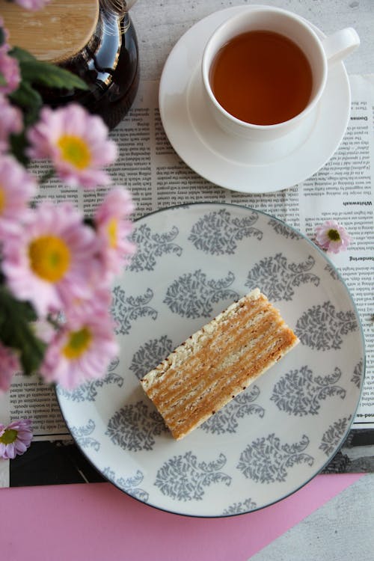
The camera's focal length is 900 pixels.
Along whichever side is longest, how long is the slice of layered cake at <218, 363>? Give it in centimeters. 10.7
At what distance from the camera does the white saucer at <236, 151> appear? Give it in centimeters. 63.9
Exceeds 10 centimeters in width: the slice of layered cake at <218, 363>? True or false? false
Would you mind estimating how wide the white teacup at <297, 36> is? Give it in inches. 3.4
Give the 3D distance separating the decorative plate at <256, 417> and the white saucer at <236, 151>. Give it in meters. 0.189
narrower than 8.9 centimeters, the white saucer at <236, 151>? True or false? false
